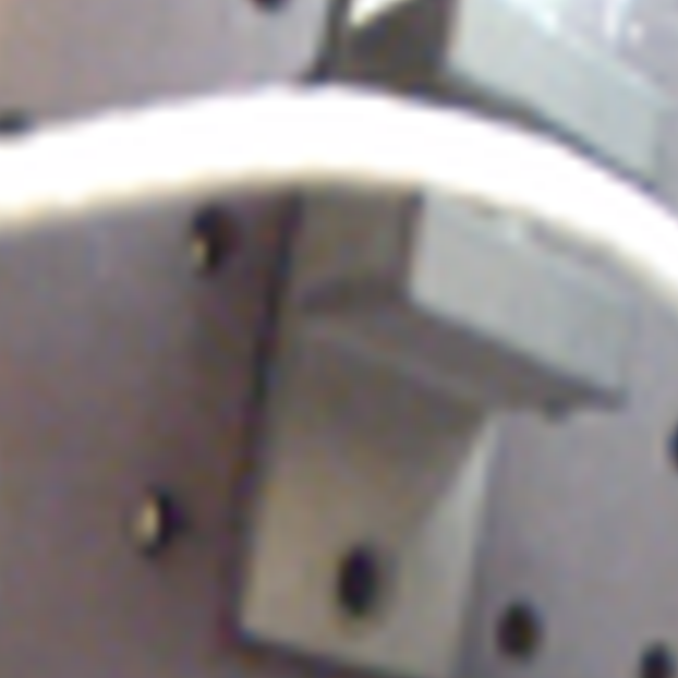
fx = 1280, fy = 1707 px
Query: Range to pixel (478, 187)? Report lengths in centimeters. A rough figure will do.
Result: 12
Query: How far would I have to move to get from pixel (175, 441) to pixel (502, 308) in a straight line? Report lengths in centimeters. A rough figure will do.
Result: 4
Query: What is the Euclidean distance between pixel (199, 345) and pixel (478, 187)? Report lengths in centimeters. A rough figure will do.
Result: 4
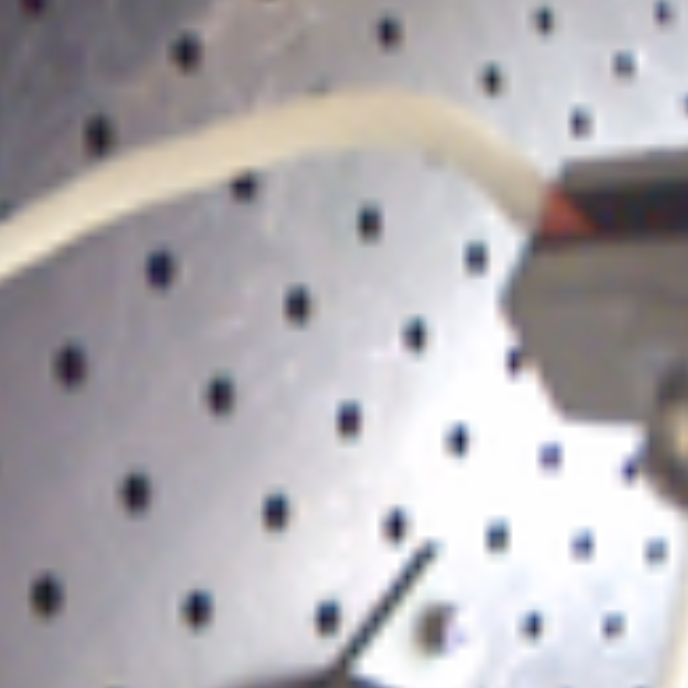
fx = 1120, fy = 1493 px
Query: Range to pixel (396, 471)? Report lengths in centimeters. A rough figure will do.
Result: 27
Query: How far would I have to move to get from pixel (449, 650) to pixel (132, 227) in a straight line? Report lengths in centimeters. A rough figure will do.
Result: 11
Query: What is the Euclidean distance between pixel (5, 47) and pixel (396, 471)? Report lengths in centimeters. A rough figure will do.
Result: 12
